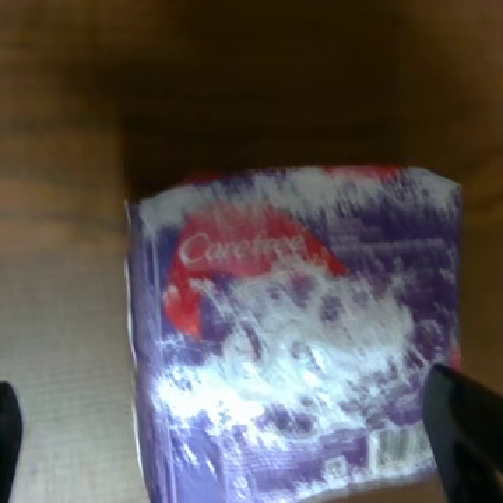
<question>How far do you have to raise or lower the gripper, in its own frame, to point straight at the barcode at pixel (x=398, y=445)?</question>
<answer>down: 6.1 cm</answer>
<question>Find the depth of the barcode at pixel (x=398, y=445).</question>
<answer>16.3 cm</answer>
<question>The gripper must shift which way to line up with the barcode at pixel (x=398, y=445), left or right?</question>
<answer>right</answer>
